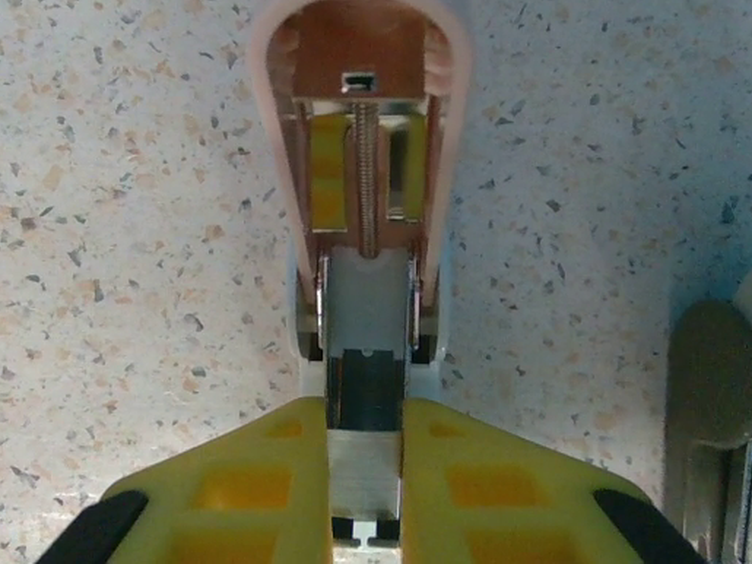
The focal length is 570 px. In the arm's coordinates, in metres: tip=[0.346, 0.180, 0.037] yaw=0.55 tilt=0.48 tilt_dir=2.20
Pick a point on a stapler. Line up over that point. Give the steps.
Stapler: at (359, 142)
Going straight down, the gripper lands at: (367, 424)
Gap right in the picture ~ 0.000 m
Gap up in the picture ~ 0.044 m
Picture right, in the arm's axes = (cos(yaw), sin(yaw)) = (cos(0.55), sin(0.55)) = (0.853, 0.523)
Picture up, in the arm's axes = (-sin(yaw), cos(yaw)) = (-0.523, 0.853)
Move = gap right * picture right + gap up * picture up = 0.000 * (0.853, 0.523) + 0.044 * (-0.523, 0.853) = (-0.023, 0.038) m
New position = tip + move = (0.346, 0.180) + (-0.023, 0.038) = (0.323, 0.218) m
Distance to move = sqrt((-0.023)**2 + 0.038**2) = 0.044 m
Already lined up (within 0.02 m)? 0.044 >= 0.02, so no
